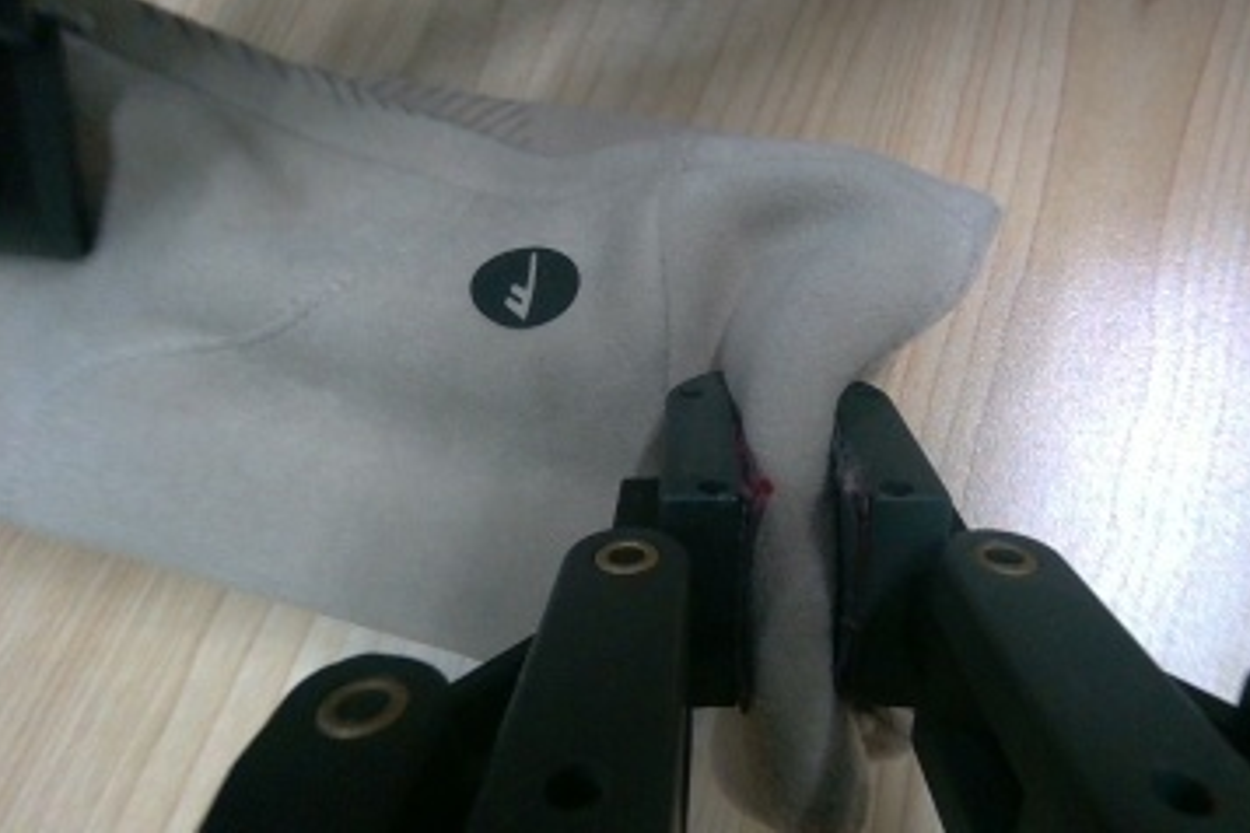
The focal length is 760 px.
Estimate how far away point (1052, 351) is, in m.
0.125
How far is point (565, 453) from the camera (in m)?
0.105
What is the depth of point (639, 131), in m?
0.137
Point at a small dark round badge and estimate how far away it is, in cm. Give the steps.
Location: (526, 281)
Opposite edges: (470, 288), (575, 288)
Size in pixels = 575 - 470 = 105 px
True size ~ 1.7 cm
Depth = focal length * true size / size in pixels = 760 * 1.7 / 105 = 12.3 cm
